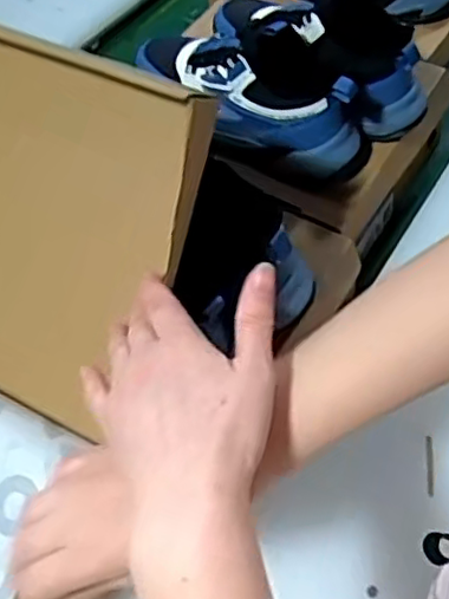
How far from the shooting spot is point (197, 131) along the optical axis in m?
0.420

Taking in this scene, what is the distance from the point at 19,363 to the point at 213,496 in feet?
1.188

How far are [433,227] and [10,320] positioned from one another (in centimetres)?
41.4

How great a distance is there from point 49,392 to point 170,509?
35.1cm

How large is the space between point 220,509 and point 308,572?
27.3 centimetres

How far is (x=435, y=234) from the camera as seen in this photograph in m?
0.740

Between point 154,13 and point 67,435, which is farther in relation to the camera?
point 154,13

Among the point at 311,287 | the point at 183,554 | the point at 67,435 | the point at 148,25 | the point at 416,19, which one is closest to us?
the point at 183,554

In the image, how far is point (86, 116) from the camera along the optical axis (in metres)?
0.556

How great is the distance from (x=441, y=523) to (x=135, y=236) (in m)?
0.329

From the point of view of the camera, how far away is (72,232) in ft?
2.023

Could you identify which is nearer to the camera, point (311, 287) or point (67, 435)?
point (67, 435)

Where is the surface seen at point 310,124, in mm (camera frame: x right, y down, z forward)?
(77, -159, 637)

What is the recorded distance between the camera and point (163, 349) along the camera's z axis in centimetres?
40.0

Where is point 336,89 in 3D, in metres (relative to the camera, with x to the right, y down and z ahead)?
(0.097, -0.185, 0.608)

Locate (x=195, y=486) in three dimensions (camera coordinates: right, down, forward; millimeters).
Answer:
(-10, 79, 345)

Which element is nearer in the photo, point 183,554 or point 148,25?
point 183,554

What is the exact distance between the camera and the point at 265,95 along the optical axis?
626 millimetres

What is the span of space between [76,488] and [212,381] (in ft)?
0.360

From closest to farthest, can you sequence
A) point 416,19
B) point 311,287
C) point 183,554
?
point 183,554 < point 311,287 < point 416,19

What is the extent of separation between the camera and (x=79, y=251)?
62.4 cm

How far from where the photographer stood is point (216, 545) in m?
0.333

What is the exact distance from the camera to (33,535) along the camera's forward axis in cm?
43.8
